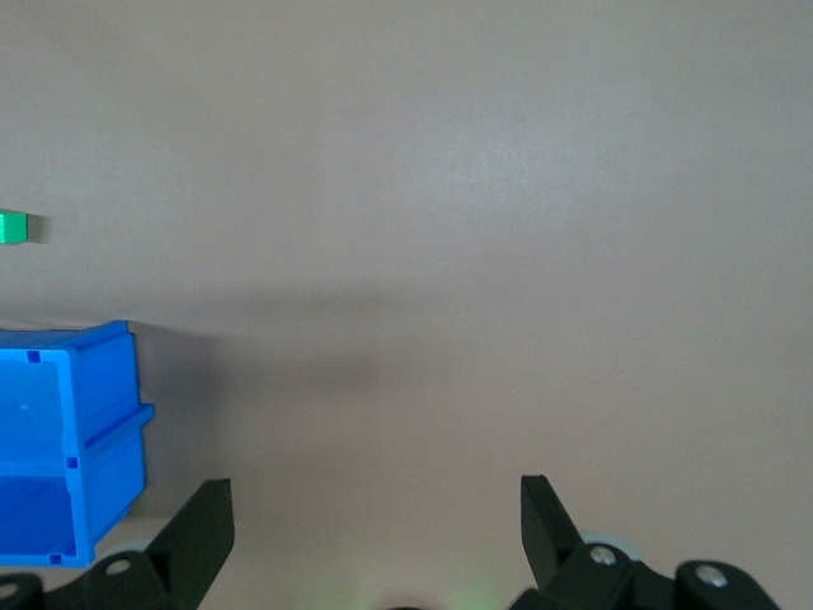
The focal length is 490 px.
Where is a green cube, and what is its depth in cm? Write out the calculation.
Location: (13, 221)
Opposite edges: (13, 211), (13, 243)
Span in pixels = 243 - 211 = 32 px
True span: about 3.9 cm
Depth = focal length * true span / span in pixels = 490 * 3.9 / 32 = 59.7 cm
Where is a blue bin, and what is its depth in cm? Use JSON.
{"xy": [74, 418], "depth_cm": 51.1}
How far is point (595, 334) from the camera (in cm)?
62.5
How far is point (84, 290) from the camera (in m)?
0.640
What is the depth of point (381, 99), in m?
0.582
